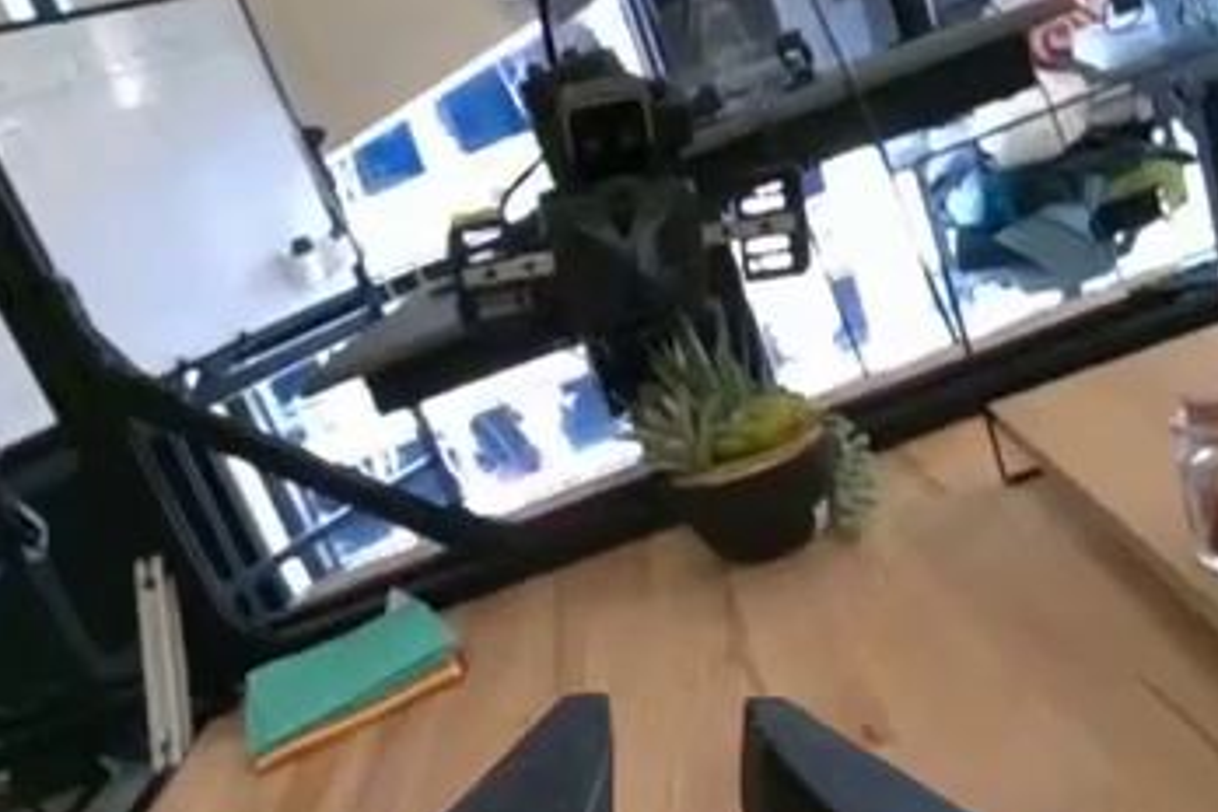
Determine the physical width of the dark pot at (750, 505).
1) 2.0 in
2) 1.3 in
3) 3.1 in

3

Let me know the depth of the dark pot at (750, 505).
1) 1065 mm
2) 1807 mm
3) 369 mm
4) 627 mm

4

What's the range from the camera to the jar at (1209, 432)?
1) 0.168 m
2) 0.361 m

2

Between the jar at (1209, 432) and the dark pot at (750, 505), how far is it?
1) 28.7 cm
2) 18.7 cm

1

